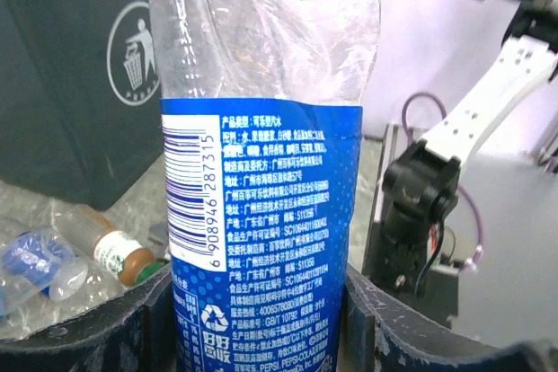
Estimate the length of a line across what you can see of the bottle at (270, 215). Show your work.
Real size: about 4.5 cm
Endpoints: (168, 215), (350, 215)
Size in the image = 350 - 168 = 182 px
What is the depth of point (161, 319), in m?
0.10
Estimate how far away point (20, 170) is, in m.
0.56
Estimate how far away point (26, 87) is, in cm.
41.8
